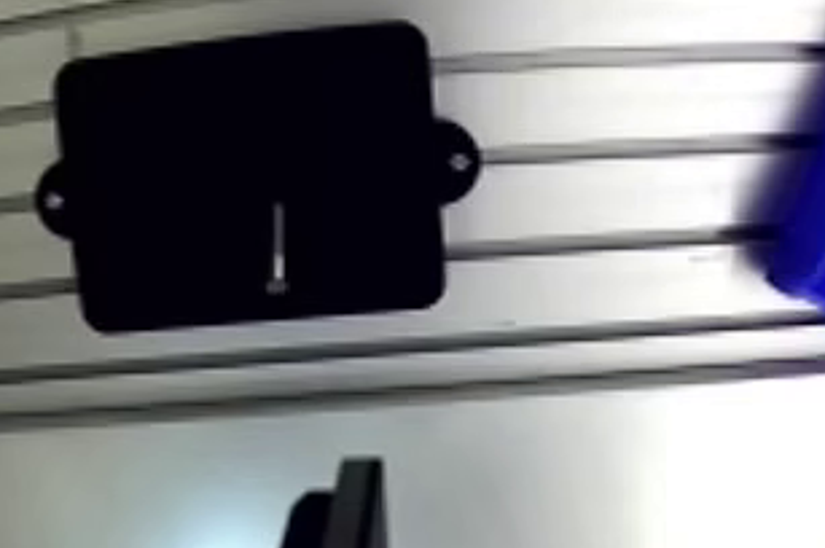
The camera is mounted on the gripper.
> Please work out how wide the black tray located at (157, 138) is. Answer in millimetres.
The black tray located at (157, 138): about 150 mm.
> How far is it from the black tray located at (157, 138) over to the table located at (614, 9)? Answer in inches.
Estimated: 9.8 in.
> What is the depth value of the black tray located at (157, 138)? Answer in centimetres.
Depth: 51.7 cm.
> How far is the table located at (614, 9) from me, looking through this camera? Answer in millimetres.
The table located at (614, 9) sits about 515 mm away.
